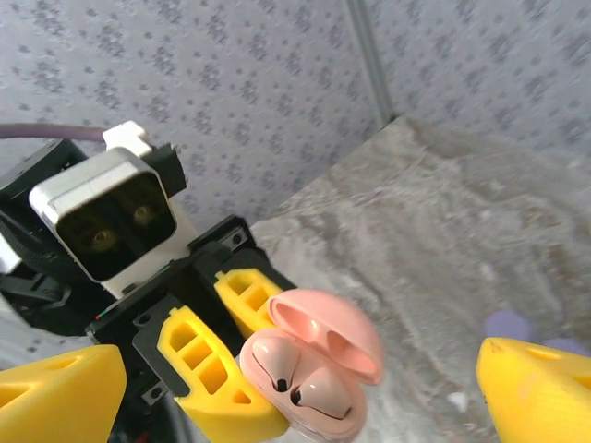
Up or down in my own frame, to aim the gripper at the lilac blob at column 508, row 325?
down
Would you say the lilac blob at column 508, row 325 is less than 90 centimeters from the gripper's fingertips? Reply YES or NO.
YES
